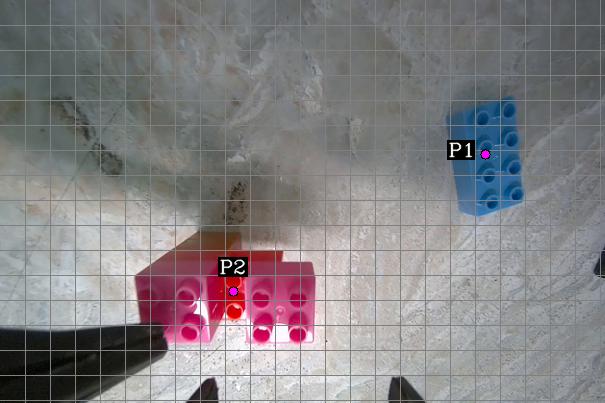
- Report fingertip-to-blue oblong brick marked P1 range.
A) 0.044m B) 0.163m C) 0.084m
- B
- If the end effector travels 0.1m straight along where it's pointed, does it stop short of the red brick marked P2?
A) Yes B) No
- B
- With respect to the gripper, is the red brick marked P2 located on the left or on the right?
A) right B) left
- B
